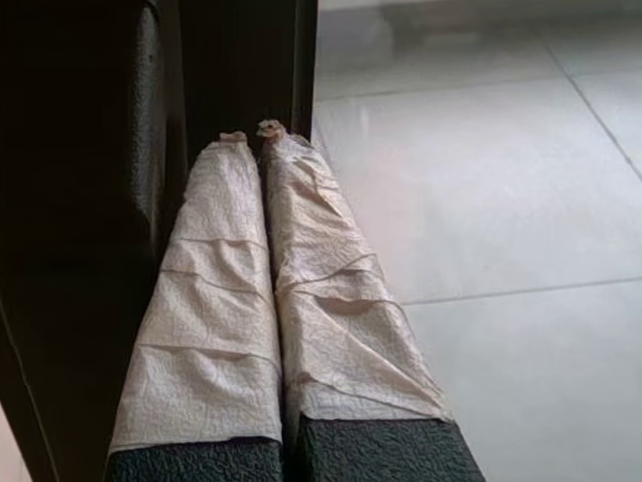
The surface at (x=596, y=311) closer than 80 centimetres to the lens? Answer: no
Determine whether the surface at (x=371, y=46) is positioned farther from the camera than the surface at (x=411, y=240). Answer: yes
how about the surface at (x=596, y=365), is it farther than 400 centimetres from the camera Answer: no
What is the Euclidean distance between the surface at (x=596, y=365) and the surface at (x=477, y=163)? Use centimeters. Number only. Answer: 51
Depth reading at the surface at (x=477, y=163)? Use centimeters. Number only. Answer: 180
